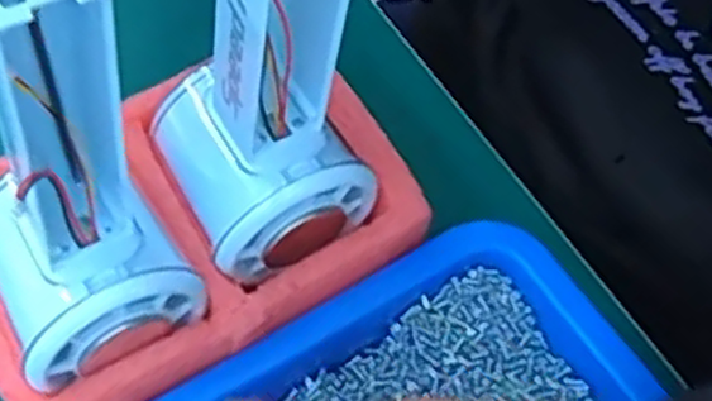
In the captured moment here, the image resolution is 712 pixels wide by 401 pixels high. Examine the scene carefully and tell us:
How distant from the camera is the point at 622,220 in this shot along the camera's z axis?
0.382 metres

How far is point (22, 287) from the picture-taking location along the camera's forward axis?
264 mm

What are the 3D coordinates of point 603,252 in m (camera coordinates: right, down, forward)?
(0.101, 0.021, 0.392)

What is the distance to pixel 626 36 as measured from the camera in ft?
1.122

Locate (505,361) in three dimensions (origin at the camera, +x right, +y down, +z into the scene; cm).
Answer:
(4.7, 5.2, 30.0)

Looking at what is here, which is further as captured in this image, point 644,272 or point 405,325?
point 644,272

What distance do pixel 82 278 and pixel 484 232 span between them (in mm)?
133

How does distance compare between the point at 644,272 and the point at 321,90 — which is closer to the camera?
the point at 321,90

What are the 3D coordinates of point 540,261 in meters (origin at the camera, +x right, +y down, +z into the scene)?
(0.058, 0.019, 0.297)

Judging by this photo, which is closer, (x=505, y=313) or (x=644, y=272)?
(x=505, y=313)

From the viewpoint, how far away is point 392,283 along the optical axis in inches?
11.66

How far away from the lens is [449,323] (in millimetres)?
303

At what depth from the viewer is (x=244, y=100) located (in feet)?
0.806

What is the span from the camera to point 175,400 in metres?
0.272

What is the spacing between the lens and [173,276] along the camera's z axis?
0.253 meters

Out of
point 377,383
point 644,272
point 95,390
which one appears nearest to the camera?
point 95,390

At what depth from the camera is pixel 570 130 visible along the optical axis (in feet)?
1.266

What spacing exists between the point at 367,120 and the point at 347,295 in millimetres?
58

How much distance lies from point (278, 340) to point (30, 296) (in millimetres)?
77

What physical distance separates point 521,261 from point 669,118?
3.48 inches

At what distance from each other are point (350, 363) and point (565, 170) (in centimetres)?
14.6

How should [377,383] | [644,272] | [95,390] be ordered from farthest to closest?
[644,272], [377,383], [95,390]

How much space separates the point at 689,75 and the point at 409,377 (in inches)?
5.68
